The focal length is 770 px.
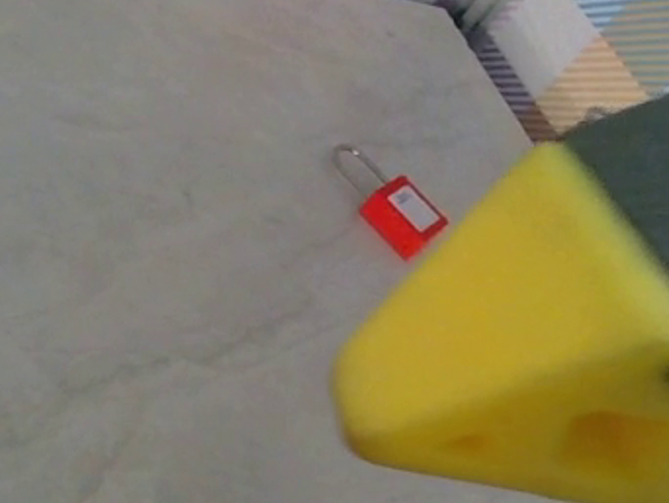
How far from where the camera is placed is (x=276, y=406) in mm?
369

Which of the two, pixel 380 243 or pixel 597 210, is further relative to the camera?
pixel 380 243

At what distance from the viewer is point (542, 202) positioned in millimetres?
81

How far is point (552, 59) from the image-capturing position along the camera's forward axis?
0.766 meters

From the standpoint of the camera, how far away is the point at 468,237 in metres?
0.086

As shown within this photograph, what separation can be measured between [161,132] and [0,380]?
0.190 meters

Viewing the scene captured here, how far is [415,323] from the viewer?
0.085 m

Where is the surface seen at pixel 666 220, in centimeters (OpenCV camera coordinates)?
(3.2, -0.3, 7.6)

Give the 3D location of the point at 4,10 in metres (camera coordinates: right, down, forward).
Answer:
(-0.188, -0.137, 0.443)

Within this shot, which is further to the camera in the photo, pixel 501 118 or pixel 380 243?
pixel 501 118

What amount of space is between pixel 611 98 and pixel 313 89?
313mm

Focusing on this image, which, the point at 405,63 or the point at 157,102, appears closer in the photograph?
the point at 157,102

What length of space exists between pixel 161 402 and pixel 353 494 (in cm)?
10.1

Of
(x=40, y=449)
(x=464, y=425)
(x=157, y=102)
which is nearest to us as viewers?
(x=464, y=425)

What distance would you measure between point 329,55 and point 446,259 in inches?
20.97

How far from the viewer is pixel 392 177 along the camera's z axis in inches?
21.28

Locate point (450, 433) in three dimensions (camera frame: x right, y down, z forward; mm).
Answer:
(12, 18, 77)

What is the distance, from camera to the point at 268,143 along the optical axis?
49.2cm

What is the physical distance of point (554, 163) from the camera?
84 mm

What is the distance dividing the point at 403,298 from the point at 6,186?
1.067 ft

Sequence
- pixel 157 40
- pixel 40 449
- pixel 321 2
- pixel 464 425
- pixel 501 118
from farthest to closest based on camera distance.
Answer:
1. pixel 501 118
2. pixel 321 2
3. pixel 157 40
4. pixel 40 449
5. pixel 464 425

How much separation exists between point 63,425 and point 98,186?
138 millimetres

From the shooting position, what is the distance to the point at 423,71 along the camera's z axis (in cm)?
66.5
